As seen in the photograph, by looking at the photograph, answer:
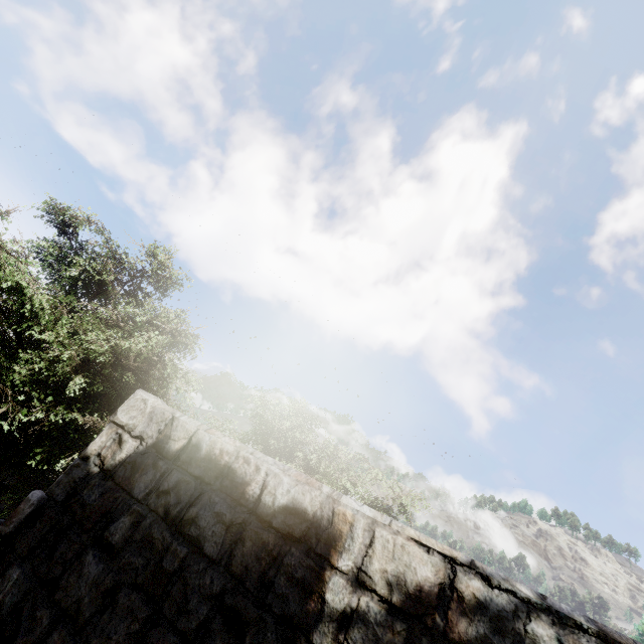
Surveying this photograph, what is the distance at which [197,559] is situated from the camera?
2.55 metres

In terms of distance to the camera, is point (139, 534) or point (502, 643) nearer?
point (502, 643)

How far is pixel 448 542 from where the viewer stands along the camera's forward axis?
205 feet

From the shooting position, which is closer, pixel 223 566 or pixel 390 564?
pixel 390 564

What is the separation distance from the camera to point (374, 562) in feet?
7.52

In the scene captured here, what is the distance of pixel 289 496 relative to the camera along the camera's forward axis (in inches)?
107

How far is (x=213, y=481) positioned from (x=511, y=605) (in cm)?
240

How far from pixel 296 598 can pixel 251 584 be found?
36 cm

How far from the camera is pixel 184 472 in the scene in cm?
309

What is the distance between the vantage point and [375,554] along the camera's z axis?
7.61 ft

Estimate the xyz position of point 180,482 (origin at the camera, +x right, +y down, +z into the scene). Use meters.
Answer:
(-1.33, 1.51, 3.03)

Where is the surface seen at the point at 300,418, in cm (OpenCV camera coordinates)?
(-98, 434, 1455)

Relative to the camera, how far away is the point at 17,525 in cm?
304

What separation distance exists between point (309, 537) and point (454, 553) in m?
1.05

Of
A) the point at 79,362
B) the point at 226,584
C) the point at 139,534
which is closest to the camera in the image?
the point at 226,584

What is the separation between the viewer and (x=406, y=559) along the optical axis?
7.43 feet

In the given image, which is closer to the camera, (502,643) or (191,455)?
(502,643)

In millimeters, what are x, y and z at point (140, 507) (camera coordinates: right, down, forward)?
(-1665, 1702, 2951)

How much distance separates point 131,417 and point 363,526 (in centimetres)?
280

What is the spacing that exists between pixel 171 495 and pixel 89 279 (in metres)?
6.51

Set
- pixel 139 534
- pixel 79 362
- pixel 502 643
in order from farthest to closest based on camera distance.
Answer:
1. pixel 79 362
2. pixel 139 534
3. pixel 502 643

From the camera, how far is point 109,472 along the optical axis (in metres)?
3.28

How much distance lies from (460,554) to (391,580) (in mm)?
513
